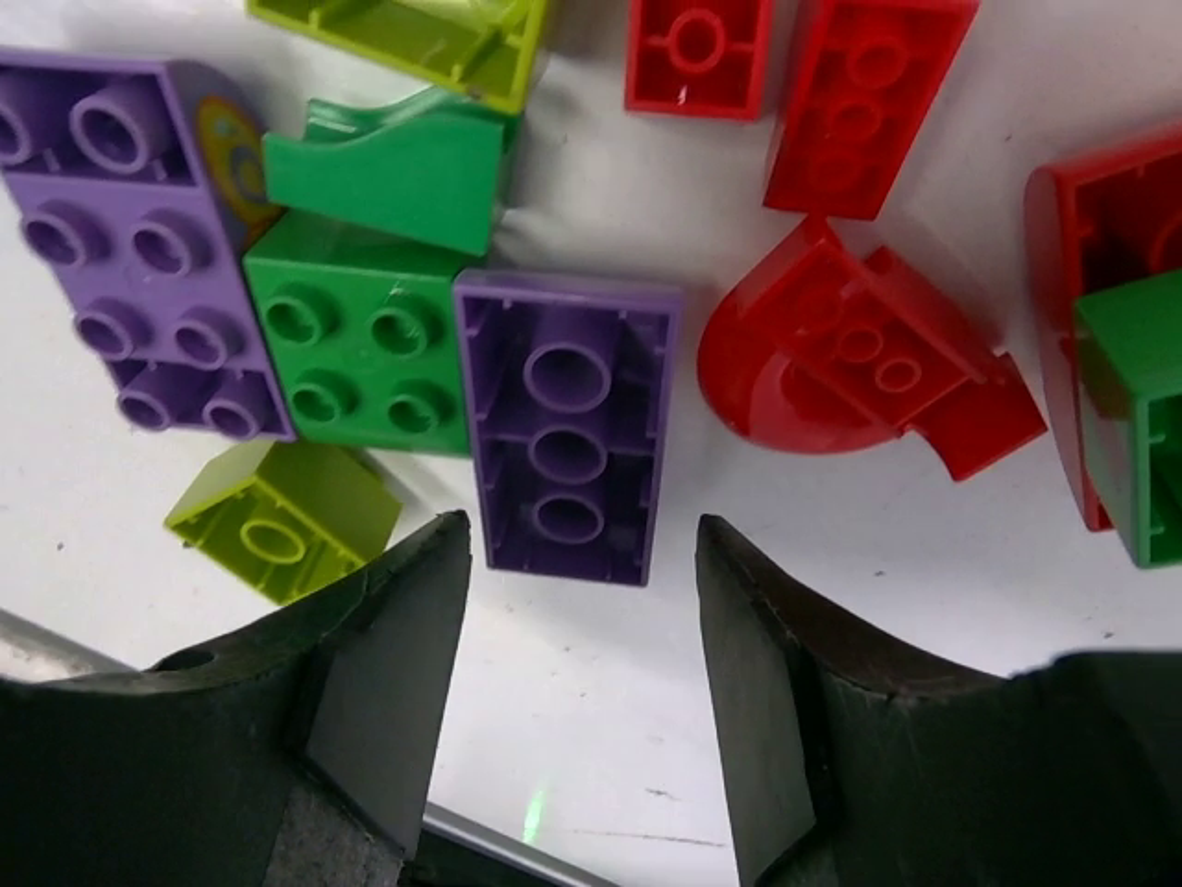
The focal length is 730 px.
As the image shows it, is the purple lego located at <567, 355> left or right of the green brick located at <1127, 324>? -> left
If the robot picked up the small dark green lego located at <416, 167>, which way would it have to carry it in the image to reach the purple lego located at <567, 355>, down or up? -> down
The green brick located at <1127, 324> stays put; if you carried the small dark green lego located at <416, 167> there, would you move it right or left across the image? -> right
Would the robot find the purple lego located at <567, 355> too wide for its fingers, which open to 2cm? -> yes
in the photo, does the small dark green lego located at <416, 167> have to go down or up to get to the green brick located at <1127, 324>? -> down
